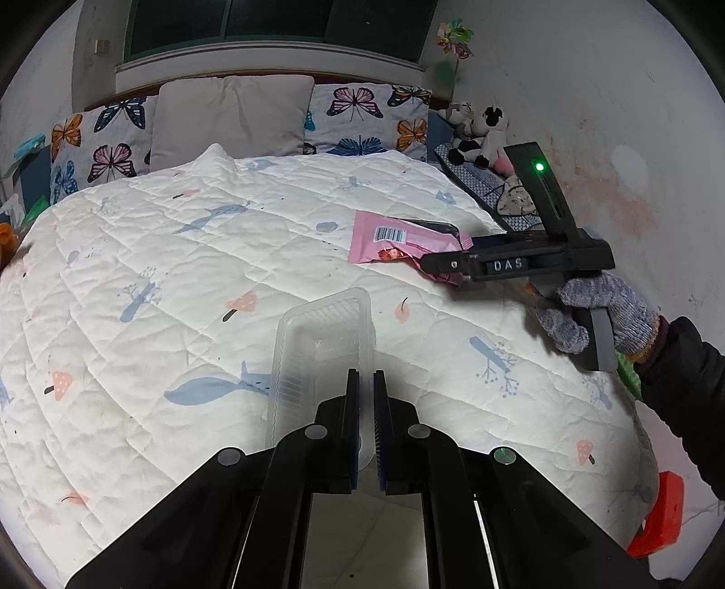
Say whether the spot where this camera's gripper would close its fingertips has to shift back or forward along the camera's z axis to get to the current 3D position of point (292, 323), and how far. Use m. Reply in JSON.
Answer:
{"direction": "forward", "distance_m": 0.038}

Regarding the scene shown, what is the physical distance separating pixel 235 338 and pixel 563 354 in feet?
0.99

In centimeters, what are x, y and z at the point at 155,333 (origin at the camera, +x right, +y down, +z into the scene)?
(-15.1, 1.8, 16.4)

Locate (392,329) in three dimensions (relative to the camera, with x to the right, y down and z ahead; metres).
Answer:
(0.023, 0.016, 0.211)

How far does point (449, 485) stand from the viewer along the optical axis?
5.3 centimetres

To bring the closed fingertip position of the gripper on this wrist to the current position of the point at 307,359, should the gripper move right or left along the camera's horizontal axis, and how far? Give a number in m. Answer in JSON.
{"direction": "left", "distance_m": 0.032}

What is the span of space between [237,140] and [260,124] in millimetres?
98

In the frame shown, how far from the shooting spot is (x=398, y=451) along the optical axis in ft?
0.23

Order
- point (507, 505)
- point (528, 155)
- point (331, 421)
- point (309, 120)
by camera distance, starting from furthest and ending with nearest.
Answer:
point (309, 120)
point (528, 155)
point (331, 421)
point (507, 505)

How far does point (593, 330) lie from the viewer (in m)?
0.18

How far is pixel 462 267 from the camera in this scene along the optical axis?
21.2cm

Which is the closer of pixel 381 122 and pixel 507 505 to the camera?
pixel 507 505

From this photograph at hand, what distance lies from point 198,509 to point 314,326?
130 millimetres

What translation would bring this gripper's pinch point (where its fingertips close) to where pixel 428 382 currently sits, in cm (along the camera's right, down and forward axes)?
(4.7, 1.7, 5.6)

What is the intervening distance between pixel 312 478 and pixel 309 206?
29.4cm

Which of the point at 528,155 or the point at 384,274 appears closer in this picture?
the point at 528,155

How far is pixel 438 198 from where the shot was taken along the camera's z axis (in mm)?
396

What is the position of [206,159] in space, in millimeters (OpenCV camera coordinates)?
(-225, -216, 318)

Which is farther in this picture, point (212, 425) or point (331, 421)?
point (212, 425)

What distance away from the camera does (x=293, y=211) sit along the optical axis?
29.0 cm

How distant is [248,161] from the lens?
1.195 ft

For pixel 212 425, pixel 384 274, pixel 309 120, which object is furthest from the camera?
pixel 309 120

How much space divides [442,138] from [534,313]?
125.5cm

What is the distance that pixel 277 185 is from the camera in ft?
1.06

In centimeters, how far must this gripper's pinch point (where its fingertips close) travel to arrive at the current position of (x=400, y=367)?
6.6

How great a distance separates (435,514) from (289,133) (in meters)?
1.06

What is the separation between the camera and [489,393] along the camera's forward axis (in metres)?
0.19
